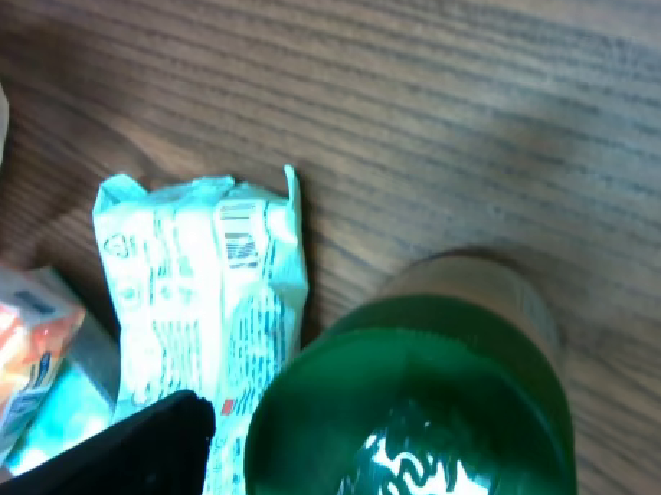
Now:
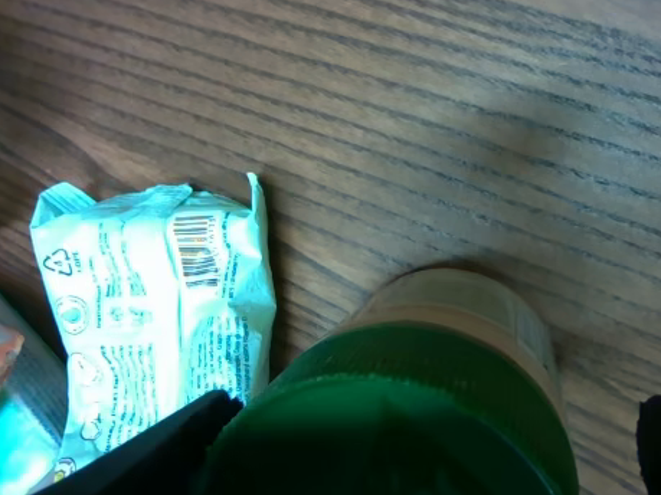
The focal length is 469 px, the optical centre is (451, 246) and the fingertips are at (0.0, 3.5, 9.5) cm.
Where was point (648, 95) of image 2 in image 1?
[649, 100]
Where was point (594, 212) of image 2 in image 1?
[598, 206]
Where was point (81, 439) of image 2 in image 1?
[132, 405]
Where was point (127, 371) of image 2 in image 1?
[175, 344]
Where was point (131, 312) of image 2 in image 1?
[180, 291]
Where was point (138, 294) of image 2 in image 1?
[187, 275]
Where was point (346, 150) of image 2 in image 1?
[374, 147]
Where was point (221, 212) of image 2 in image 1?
[261, 201]
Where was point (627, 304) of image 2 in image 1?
[627, 290]
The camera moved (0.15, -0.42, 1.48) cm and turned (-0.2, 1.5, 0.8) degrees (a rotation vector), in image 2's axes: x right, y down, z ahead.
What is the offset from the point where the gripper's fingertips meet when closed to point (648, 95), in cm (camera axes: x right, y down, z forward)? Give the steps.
Same point in image 1: (649, 100)
Lens distortion: small
Corrected for the turn = (649, 100) rotated by (0.2, -1.5, -0.8) degrees = (633, 97)
Shift in x = 633 - 648 = -15 px
Pixels from centre = 633 - 451 = 182 px
Depth = (focal length * move right - pixels from centre * move ahead) / shift = (469 * 0.15 - 182 * 1.48) / (-15) = (70.35 - 269.36) / (-15) = -199.01 / (-15) = 13.3 cm
Right of the camera = (x - centre x) * depth / focal length = (648 - 451) * 13.3 / 469 = 5.6 cm
Down from the camera = (y - centre y) * depth / focal length = (95 - 246) * 13.3 / 469 = -4.3 cm
From the fingertips = (right, down, depth) - fingertips = (5.6, -4.3, 13.3) - (0.0, 3.5, 9.5) = (5.6, -7.8, 3.8) cm
Between the fingers? no
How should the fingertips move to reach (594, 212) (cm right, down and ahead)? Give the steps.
Same point in image 1: (598, 206)
Lens distortion: small, but there's too little parallax to triangulate reliably
Depth: about 14.1 cm
Right of the camera = (x - centre x) * depth / focal length = (594 - 451) * 14.1 / 469 = 4.3 cm
Down from the camera = (y - centre y) * depth / focal length = (212 - 246) * 14.1 / 469 = -1.0 cm
From the fingertips = (right, down, depth) - fingertips = (4.3, -1.0, 14.1) - (0.0, 3.5, 9.5) = (4.3, -4.5, 4.6) cm
Between the fingers? no
